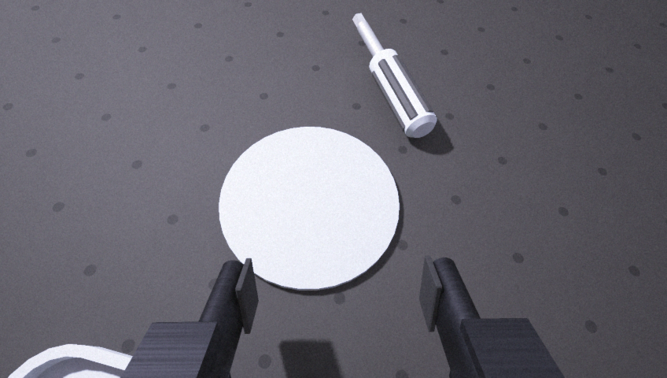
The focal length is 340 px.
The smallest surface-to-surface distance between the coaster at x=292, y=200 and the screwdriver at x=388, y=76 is 0.022 m.
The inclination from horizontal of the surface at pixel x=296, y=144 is 0°.
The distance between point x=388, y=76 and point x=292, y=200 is 0.099 m.
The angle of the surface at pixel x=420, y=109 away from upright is 83°.
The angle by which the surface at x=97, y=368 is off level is 0°.
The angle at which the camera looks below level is 62°.
